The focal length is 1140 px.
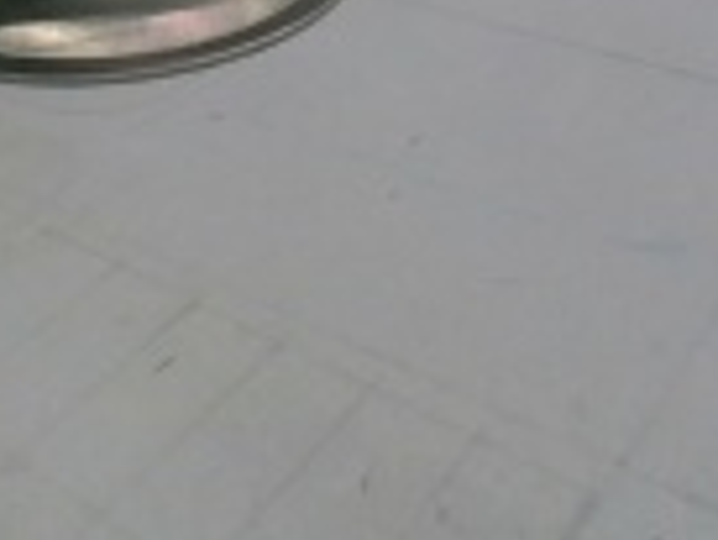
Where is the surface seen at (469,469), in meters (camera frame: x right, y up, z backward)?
(0.016, -0.031, -0.191)

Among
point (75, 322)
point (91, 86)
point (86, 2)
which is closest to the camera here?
point (75, 322)

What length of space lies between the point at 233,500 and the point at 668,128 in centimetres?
14.2

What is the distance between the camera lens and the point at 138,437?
0.192 metres

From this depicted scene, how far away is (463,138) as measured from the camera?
265 mm

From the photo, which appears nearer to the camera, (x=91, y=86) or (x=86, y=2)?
(x=91, y=86)

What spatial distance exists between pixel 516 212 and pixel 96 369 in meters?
0.094

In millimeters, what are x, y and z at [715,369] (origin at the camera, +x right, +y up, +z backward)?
(59, -16, -210)

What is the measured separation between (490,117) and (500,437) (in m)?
0.100

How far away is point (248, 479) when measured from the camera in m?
0.186

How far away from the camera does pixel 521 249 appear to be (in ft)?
0.770

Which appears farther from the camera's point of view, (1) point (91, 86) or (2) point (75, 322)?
(1) point (91, 86)

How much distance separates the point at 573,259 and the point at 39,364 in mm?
105

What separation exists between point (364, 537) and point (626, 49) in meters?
0.168

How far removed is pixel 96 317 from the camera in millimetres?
214

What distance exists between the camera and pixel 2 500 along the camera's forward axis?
0.180 meters

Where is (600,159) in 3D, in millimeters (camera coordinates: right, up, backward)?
(51, 25, -260)

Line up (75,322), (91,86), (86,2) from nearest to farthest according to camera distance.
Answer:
1. (75,322)
2. (91,86)
3. (86,2)

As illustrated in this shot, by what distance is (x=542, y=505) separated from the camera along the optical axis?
0.608 feet

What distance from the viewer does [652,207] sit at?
0.808ft

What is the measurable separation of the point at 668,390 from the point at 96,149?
0.133 metres

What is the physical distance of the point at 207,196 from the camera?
0.245 m
